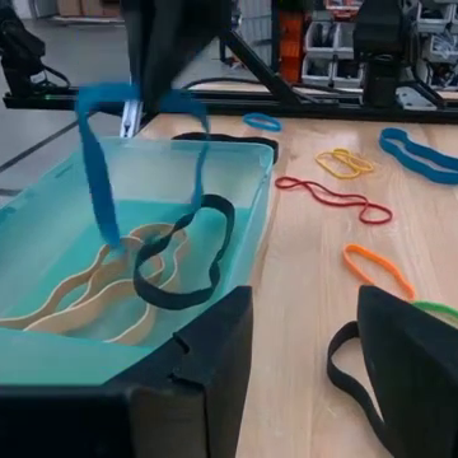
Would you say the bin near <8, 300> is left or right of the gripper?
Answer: left
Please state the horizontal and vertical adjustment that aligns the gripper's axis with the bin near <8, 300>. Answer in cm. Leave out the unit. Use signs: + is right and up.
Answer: -20.1, -9.9
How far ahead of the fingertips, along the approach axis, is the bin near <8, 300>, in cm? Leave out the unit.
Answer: 17.0
